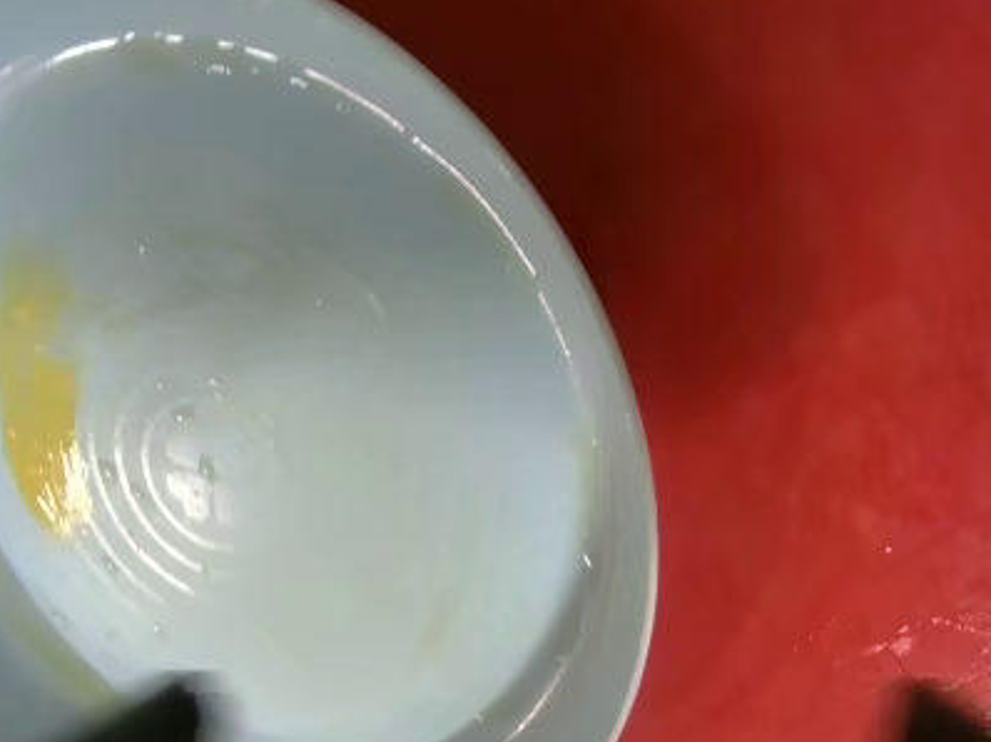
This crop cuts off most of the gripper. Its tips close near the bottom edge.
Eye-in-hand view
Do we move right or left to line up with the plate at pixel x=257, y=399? Left.
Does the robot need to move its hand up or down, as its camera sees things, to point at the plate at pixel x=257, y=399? Up.
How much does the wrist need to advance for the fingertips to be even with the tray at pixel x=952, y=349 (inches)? About 1.8 inches.
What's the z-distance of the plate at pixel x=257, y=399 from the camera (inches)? About 6.1 inches.
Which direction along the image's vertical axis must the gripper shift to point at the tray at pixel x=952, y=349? Up.
